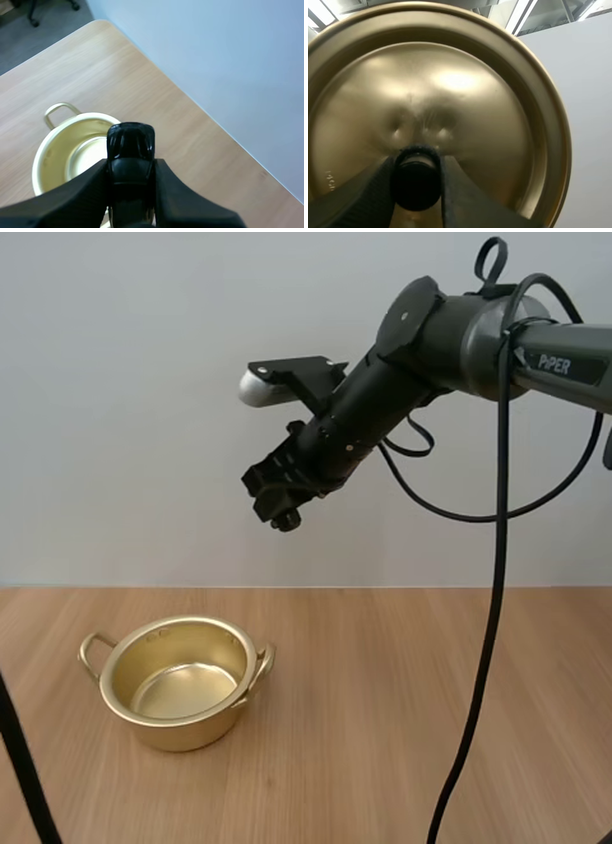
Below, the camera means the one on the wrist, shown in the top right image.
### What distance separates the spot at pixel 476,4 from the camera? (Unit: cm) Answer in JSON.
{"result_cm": 301.4}

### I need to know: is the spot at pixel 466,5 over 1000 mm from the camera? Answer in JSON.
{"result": true}

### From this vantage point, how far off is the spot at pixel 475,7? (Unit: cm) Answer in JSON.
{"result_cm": 307.4}

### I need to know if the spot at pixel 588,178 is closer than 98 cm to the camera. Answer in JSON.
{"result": true}

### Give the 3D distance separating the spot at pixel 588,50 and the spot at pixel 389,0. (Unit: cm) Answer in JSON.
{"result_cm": 241.6}

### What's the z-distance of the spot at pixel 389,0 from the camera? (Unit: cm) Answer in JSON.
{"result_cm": 247.3}

